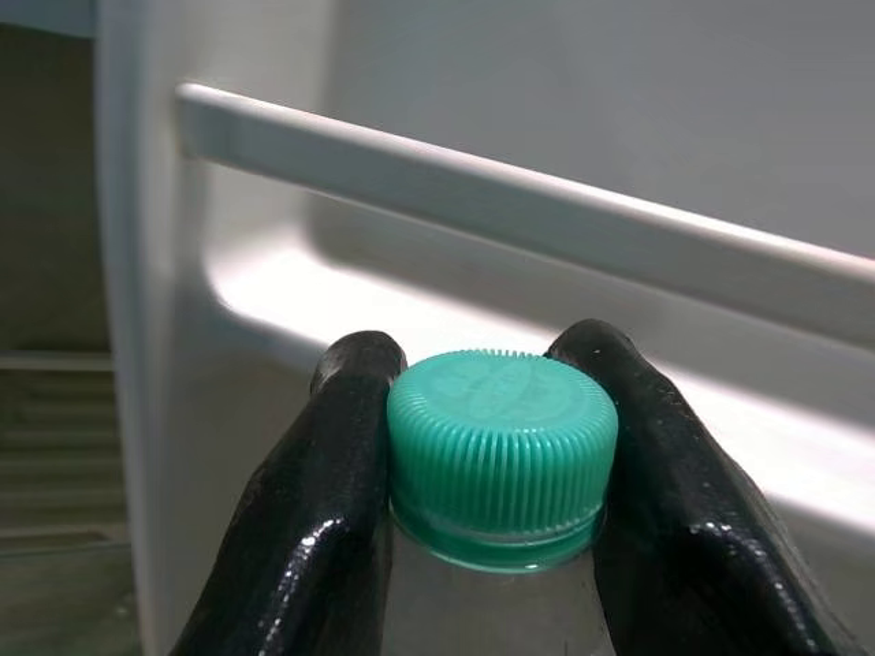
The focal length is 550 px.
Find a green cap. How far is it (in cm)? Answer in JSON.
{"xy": [501, 444], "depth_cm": 6.1}
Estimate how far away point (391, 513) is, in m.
0.069
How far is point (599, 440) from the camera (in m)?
0.064
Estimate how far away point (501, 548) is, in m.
0.063
